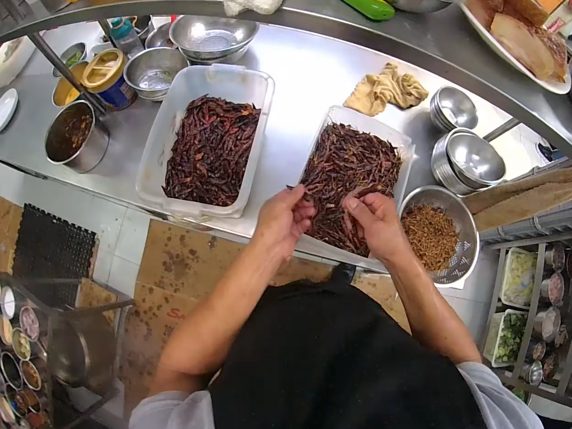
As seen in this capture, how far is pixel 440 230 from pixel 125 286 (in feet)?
5.643

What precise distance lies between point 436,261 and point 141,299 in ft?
5.245

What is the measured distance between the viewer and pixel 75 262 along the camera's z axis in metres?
1.586

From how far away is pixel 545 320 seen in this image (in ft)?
2.993

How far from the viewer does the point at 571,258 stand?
92.1 cm

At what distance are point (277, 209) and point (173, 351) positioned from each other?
0.281 meters

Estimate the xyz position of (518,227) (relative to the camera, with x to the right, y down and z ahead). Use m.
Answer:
(1.338, 0.064, 1.225)

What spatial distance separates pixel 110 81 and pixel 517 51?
893 millimetres

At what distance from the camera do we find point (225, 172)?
0.623 meters

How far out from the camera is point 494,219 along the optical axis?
57.3 cm

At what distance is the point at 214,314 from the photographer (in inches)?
15.35

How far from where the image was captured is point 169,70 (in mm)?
713

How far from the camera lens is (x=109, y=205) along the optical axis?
1.602m

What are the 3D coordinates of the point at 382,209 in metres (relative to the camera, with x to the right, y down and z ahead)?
(0.152, -0.009, 0.429)

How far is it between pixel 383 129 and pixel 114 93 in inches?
30.79

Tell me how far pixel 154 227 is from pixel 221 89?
1236mm

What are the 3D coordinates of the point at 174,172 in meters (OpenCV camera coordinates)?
(-0.260, -0.099, 0.617)

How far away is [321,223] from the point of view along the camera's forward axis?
67.8cm
